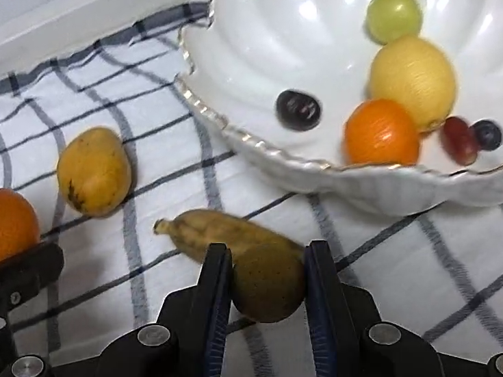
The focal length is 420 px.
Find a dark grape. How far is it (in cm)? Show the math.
Location: (295, 109)
Edges: (276, 110), (321, 110)
Span in pixels = 321 - 276 = 45 px
True span ≈ 2.8 cm
Depth = focal length · true span / span in pixels = 420 · 2.8 / 45 = 26.1 cm
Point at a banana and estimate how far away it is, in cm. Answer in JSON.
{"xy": [193, 230], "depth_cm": 20.6}
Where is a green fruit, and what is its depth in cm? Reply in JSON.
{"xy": [395, 14], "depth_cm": 31.6}
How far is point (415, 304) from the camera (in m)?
0.179
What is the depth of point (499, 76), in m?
0.288
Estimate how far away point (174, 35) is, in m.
0.429
